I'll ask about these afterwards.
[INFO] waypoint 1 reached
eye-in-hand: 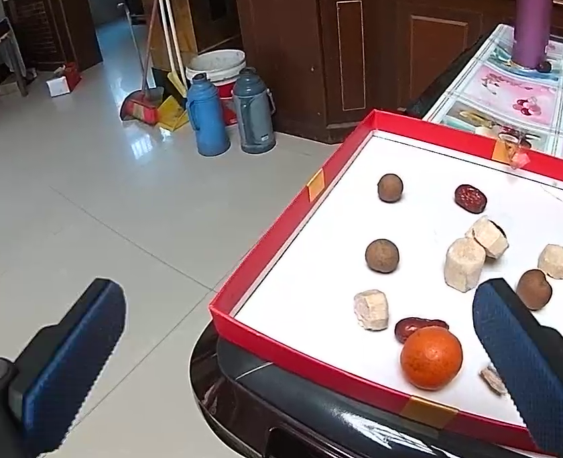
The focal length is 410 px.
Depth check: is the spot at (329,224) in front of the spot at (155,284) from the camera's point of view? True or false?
true
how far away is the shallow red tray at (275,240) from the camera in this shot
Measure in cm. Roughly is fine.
27cm
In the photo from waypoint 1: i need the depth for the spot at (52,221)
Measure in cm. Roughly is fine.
154cm
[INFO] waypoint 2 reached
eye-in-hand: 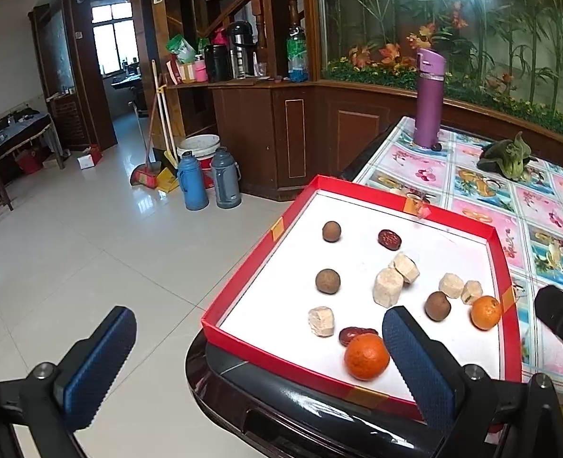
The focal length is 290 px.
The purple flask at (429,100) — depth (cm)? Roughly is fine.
52cm
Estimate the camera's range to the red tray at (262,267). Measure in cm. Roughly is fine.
28cm
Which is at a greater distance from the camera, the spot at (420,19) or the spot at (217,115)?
the spot at (217,115)
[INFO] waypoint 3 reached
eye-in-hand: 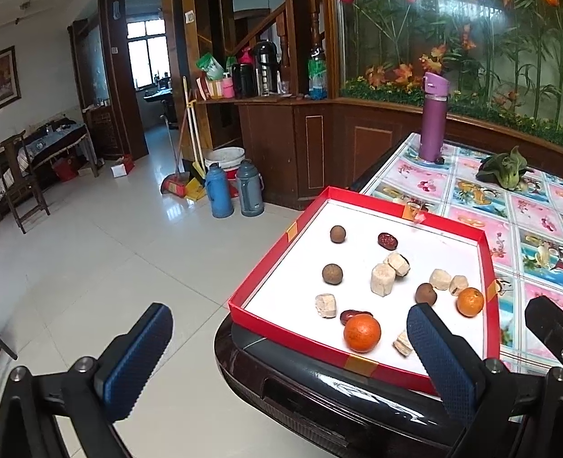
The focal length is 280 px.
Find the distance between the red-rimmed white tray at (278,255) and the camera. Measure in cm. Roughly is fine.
32cm
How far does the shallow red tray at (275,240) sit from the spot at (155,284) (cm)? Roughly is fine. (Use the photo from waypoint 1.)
108cm
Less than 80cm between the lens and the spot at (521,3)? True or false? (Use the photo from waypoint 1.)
true
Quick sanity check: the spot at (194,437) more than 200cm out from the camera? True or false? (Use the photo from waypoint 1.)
false
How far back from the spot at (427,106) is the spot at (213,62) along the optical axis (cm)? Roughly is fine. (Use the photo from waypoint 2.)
89cm
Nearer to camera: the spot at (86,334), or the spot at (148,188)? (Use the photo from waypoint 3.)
the spot at (86,334)
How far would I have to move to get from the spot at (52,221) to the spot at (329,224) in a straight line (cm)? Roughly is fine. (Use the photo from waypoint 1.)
159cm
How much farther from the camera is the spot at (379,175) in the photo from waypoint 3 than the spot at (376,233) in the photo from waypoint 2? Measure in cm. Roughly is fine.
19cm
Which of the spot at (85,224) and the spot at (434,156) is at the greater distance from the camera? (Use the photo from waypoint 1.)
the spot at (85,224)
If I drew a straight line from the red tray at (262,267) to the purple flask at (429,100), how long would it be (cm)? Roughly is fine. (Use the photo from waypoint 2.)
51cm
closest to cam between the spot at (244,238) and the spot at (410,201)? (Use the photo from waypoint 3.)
the spot at (410,201)
